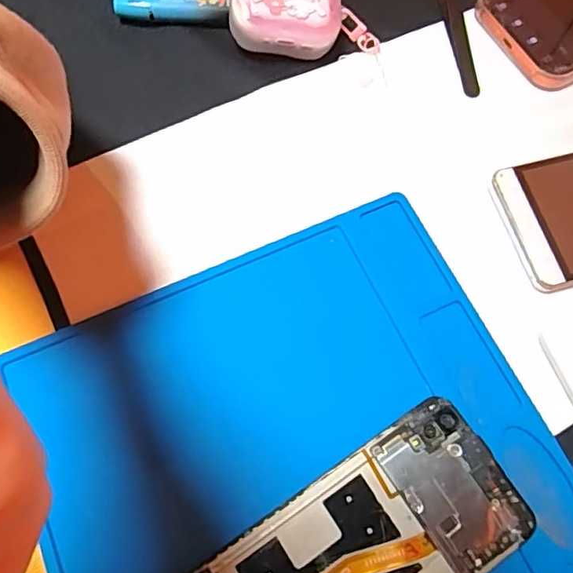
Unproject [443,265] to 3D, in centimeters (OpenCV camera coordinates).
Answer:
(8.3, -1.1, 28.8)

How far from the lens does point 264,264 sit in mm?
286

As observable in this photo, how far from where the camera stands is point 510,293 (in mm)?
288

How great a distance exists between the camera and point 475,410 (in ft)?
0.869

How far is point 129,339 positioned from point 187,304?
0.033 metres

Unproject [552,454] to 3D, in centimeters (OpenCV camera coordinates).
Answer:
(12.5, 7.8, 25.8)

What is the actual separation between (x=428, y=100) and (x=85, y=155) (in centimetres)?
20.4

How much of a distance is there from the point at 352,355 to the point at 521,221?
11.8 centimetres

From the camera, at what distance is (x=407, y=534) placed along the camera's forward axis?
0.241 m

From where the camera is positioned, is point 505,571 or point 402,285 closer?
point 505,571

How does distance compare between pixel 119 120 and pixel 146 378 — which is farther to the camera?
pixel 119 120

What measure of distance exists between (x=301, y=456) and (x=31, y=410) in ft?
0.420

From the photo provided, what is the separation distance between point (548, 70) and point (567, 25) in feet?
0.119

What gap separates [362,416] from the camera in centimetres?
26.1

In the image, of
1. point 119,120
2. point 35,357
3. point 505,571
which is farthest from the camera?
point 119,120

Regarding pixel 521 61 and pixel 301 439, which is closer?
pixel 301 439

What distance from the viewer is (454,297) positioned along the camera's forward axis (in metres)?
0.283

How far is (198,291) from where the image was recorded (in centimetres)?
28.0

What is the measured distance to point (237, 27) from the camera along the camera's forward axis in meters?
0.312

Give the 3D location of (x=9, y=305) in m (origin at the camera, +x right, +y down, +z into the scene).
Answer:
(-0.146, 0.010, 0.287)

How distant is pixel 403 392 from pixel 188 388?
10.4cm

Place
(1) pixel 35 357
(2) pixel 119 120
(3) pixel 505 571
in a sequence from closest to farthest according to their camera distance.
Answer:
(3) pixel 505 571, (1) pixel 35 357, (2) pixel 119 120

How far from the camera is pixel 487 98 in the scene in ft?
1.079
